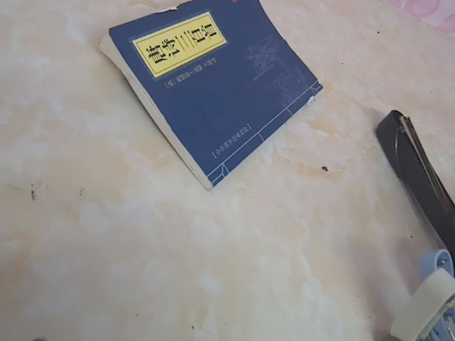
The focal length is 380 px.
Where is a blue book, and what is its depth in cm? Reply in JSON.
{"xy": [218, 76], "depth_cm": 31.6}
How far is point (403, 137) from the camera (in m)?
0.381
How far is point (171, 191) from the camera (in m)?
0.261
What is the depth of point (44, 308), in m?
0.195
